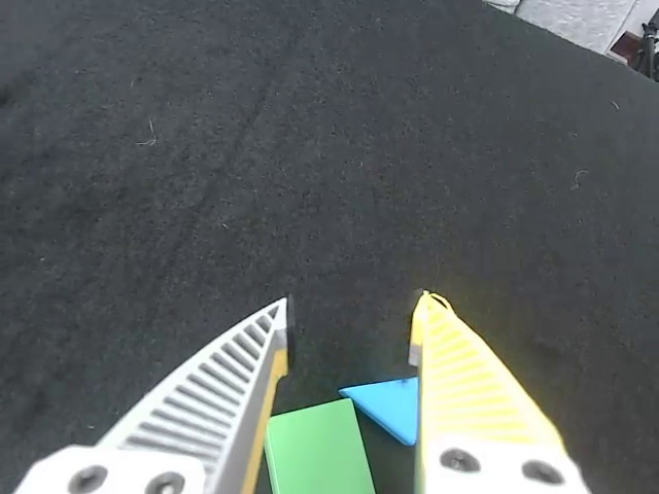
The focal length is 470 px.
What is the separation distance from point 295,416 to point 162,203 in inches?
4.08

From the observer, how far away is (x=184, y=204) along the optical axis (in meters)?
0.203

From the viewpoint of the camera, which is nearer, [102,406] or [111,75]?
[102,406]

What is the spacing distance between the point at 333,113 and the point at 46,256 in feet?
0.479

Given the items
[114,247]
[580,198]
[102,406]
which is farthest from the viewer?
[580,198]

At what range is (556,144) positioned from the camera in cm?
26.7

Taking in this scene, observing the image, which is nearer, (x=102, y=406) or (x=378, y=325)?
(x=102, y=406)

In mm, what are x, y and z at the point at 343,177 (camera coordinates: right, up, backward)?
(12, 31, -227)

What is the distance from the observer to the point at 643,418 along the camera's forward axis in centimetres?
21.2

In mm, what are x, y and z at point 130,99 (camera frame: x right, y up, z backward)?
(-87, 65, -217)

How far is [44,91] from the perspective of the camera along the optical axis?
20.9 cm

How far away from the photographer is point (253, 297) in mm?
194

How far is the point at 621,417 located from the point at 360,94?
0.650 feet

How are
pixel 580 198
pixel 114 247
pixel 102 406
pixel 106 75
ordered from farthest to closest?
1. pixel 580 198
2. pixel 106 75
3. pixel 114 247
4. pixel 102 406

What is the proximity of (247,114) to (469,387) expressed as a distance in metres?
0.173

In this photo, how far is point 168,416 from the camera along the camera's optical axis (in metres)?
0.090

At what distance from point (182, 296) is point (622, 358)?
0.668 feet

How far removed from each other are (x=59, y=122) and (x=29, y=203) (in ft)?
0.131

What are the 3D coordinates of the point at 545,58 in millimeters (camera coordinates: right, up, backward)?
(142, 114, -294)

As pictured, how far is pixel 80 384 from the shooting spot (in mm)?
168

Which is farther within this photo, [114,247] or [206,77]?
[206,77]

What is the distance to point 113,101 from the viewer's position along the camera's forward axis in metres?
0.215

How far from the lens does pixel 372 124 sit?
244 millimetres
